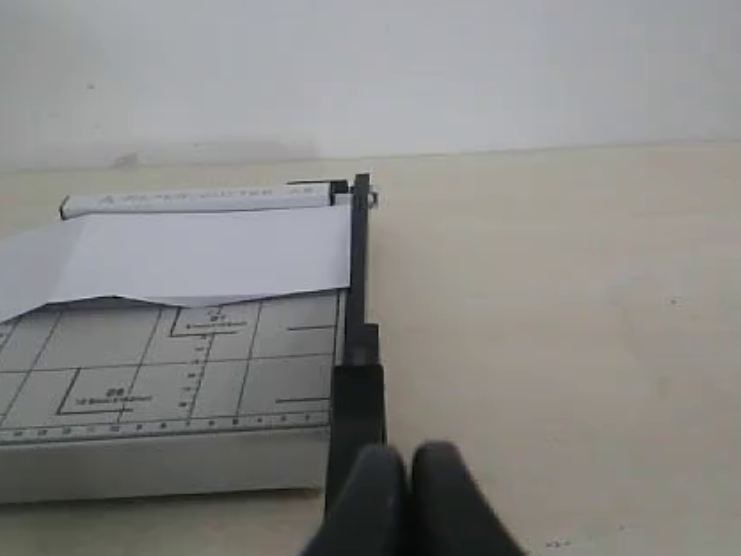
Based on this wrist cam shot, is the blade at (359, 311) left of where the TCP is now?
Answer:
yes
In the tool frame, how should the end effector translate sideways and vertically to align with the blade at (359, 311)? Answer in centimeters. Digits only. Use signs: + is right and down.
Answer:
[-2.1, 9.9]
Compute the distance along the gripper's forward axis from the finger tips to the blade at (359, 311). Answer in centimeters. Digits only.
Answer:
30.8
